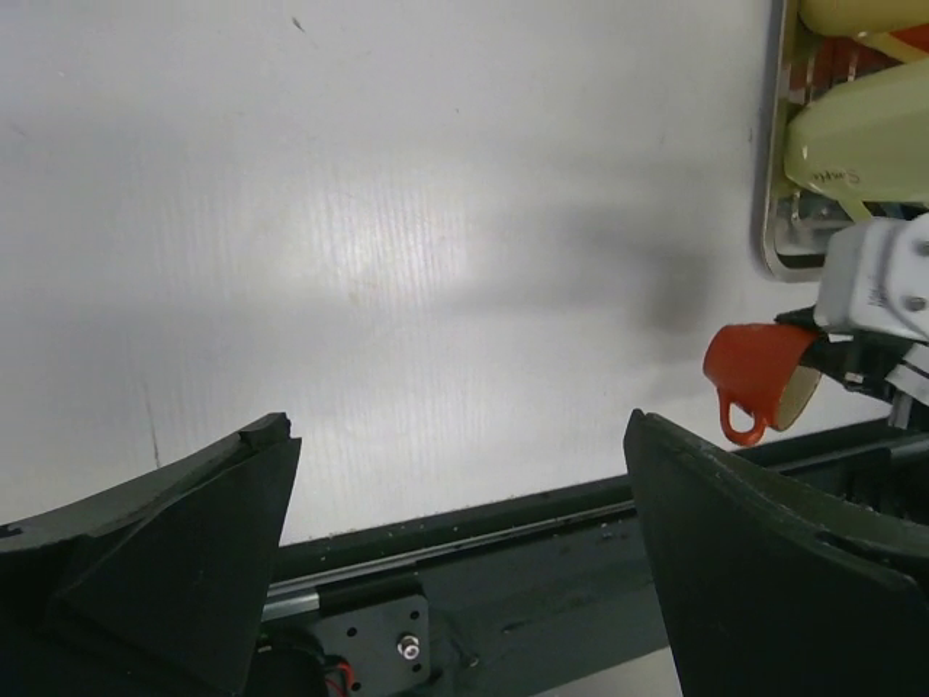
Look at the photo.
Query: How far is the small orange mug beyond where the jaws currently end, along the gripper axis?
Result: 12.1 centimeters
Query: how far sideways is the small orange mug from the tool tip
Result: Right by 16.5 centimeters
